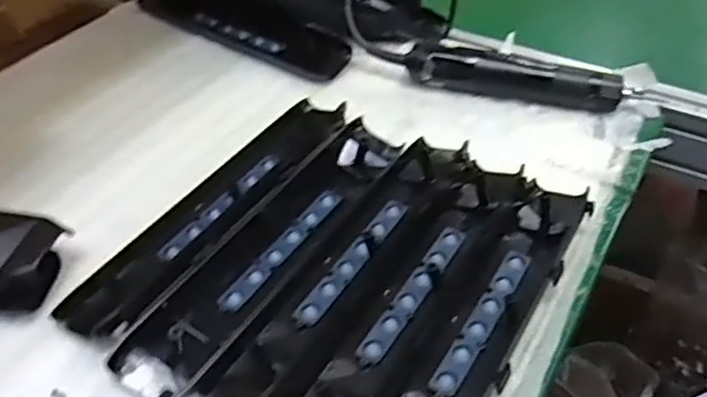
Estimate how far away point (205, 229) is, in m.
0.45
